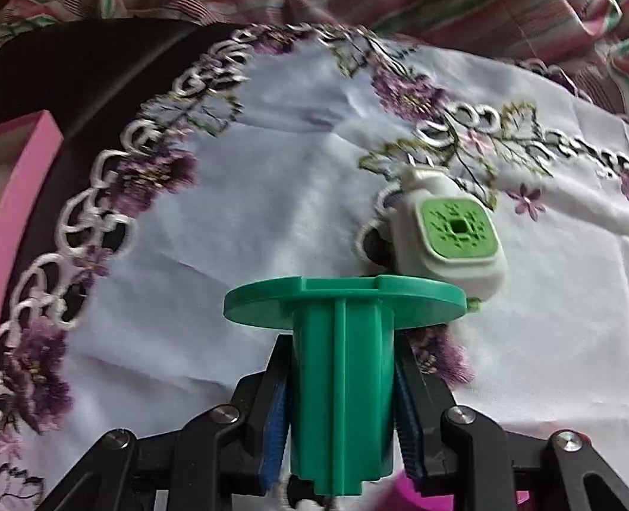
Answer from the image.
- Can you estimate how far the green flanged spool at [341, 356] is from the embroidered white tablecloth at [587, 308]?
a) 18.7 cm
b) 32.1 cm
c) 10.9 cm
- a
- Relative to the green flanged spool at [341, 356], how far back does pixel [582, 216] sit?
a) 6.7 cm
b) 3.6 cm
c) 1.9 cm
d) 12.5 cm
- d
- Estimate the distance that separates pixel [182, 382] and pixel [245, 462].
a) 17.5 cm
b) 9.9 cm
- b
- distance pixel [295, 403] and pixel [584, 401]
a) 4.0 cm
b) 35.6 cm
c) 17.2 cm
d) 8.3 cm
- c
